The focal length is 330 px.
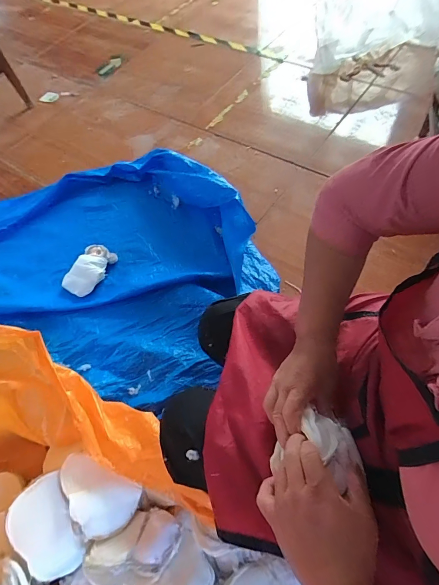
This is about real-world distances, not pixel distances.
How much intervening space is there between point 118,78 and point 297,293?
1.50 m

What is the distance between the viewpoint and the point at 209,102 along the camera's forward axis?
1490mm

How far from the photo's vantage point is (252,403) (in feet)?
1.54

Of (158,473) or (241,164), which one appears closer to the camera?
(158,473)

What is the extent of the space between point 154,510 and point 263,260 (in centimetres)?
69.4

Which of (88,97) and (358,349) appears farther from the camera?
(88,97)

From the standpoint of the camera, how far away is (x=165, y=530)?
62.7cm

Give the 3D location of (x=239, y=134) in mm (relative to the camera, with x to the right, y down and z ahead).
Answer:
(82, -658, 1355)

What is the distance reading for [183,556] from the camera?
0.61 meters

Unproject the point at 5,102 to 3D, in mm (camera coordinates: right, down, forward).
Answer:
(-1057, -939, 1611)

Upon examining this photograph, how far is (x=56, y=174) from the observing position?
1.38 metres

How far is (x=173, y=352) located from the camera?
0.91m

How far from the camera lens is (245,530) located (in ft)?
1.35

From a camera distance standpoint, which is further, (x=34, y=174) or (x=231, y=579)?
(x=34, y=174)

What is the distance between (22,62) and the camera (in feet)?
5.70

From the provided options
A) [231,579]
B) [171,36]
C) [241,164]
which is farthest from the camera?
[171,36]

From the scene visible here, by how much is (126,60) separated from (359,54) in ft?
3.83

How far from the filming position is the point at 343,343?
48.9 cm

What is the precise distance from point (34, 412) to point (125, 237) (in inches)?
24.97

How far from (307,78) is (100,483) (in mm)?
1760

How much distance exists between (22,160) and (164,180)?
68.6 cm

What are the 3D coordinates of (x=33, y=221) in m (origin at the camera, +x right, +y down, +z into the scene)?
(-0.671, -0.257, 1.175)

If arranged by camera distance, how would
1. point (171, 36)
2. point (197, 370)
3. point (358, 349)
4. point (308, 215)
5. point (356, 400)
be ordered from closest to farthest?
1. point (356, 400)
2. point (358, 349)
3. point (197, 370)
4. point (308, 215)
5. point (171, 36)
